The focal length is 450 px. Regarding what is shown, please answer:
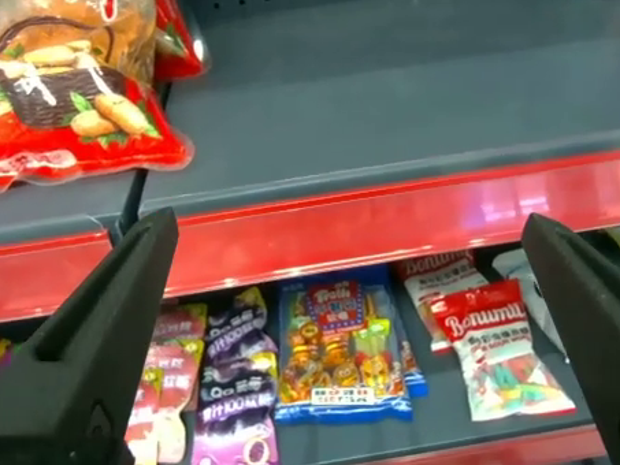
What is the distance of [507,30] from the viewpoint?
33.7 centimetres

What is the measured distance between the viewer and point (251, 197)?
8.61 inches

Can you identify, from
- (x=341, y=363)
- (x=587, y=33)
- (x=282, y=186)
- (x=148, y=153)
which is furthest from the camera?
(x=341, y=363)

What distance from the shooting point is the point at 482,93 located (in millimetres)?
269

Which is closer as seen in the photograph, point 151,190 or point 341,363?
point 151,190

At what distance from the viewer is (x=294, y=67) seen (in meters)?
0.331

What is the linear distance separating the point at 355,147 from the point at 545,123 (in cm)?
10.0

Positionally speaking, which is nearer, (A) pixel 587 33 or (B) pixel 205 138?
(B) pixel 205 138

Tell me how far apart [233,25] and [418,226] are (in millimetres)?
293

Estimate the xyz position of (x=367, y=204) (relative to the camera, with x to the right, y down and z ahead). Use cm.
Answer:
(2.8, -1.3, 21.8)

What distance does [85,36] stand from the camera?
0.841 ft

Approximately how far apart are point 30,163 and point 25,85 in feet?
0.135

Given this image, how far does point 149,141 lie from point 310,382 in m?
0.354

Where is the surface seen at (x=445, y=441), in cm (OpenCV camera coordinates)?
(14.7, 22.5, 47.5)

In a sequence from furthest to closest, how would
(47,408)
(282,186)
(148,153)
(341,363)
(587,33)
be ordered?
(341,363), (587,33), (148,153), (282,186), (47,408)

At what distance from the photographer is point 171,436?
1.716 ft

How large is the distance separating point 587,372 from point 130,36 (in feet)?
0.955

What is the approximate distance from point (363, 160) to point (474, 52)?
0.502 feet

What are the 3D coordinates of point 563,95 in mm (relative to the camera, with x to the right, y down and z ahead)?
(145, -79, 256)

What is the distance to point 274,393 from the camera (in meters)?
0.535

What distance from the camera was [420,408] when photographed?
50.6cm

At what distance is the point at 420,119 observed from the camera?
0.253m
